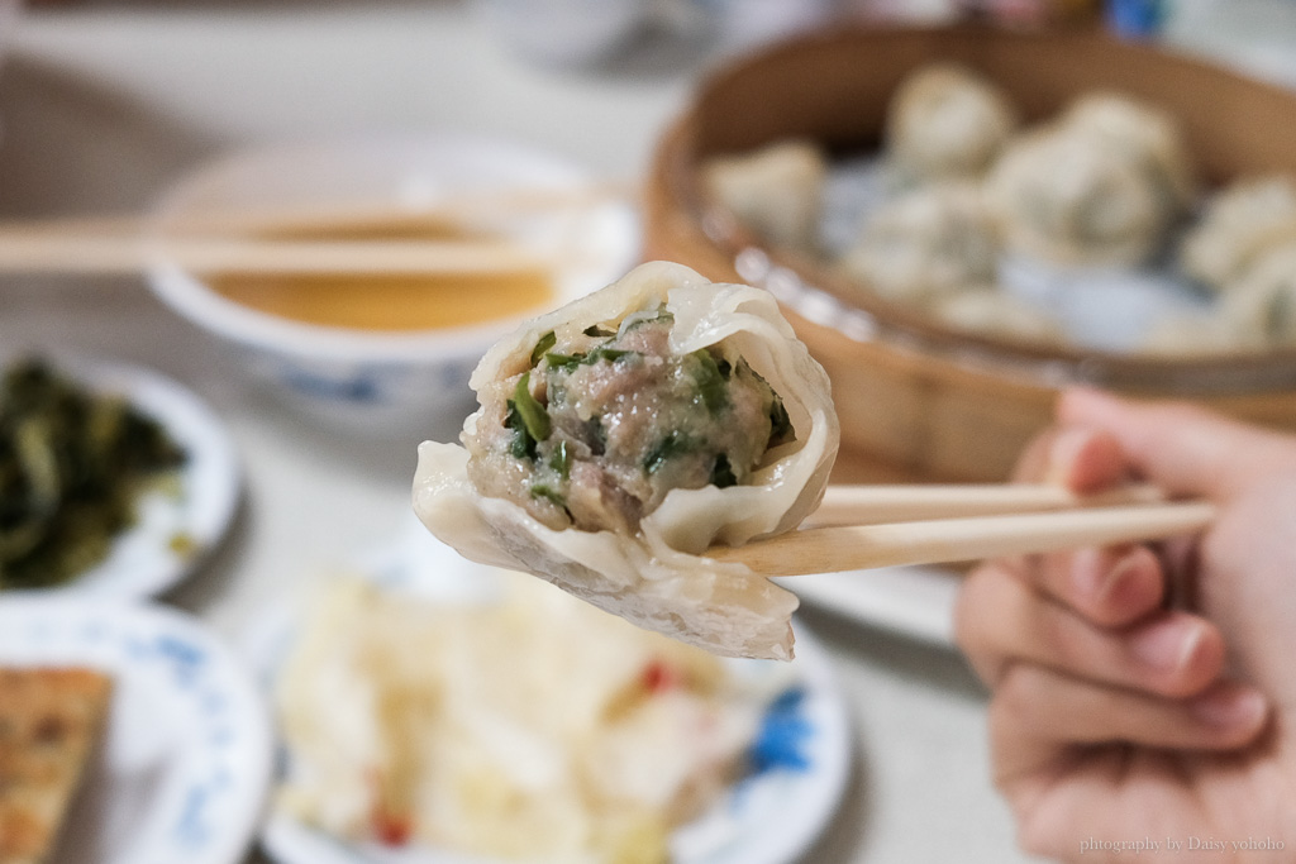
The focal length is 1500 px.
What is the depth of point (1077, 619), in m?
0.271
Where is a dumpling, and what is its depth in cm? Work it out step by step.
Location: (643, 456)
Edge pixels: (418, 476), (838, 437)
Span in the image = √((838 − 418)² + (476 − 437)²) = 422 px
Physical span ≈ 5.4 cm
Depth = focal length × physical span ÷ span in the image = 1500 × 5.4 ÷ 422 = 19.2 cm
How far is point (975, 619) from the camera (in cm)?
28.6
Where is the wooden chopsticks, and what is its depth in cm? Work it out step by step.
Location: (967, 529)
Edge pixels: (710, 555), (1211, 509)
Span in the image = √((1211 − 710)² + (555 − 509)²) = 503 px
Physical span ≈ 7.5 cm
Depth = focal length × physical span ÷ span in the image = 1500 × 7.5 ÷ 503 = 22.4 cm
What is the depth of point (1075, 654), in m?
0.270
